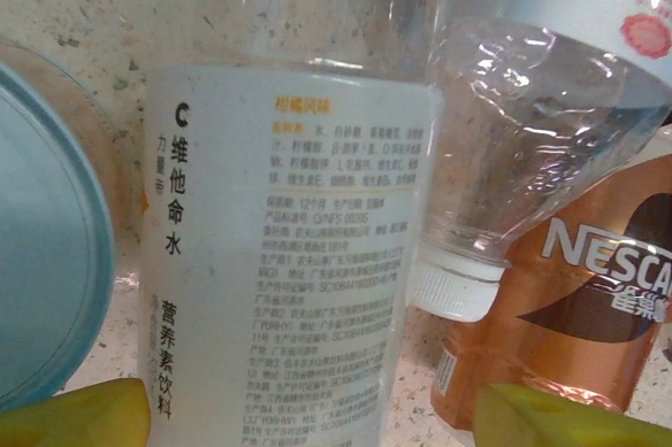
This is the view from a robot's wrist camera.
Would moving the gripper right in the camera's view bring it closer to the copper-brown bottle @ [571, 326]? Answer: Yes.
If I draw an arrow from the gripper to the copper-brown bottle @ [571, 326], does it point left or right? Answer: Right.
